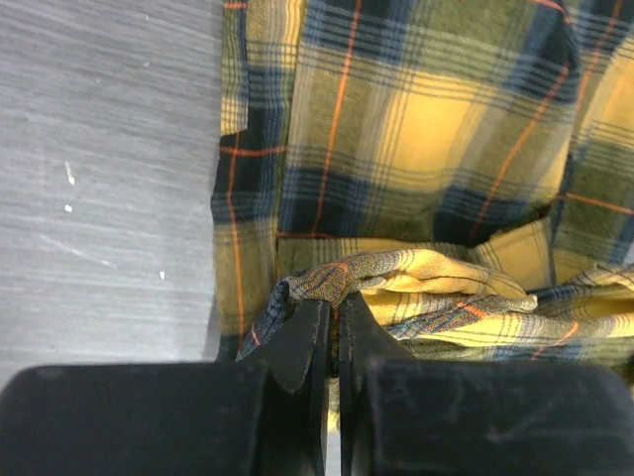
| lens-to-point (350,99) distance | 20.5 centimetres |
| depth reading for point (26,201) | 20.8 centimetres |
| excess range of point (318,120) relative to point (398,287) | 6.2 centimetres |
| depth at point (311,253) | 23.5 centimetres |
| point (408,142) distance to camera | 21.4 centimetres |
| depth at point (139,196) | 21.8 centimetres |
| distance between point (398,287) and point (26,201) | 17.9 centimetres |
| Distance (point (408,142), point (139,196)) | 13.8 centimetres |
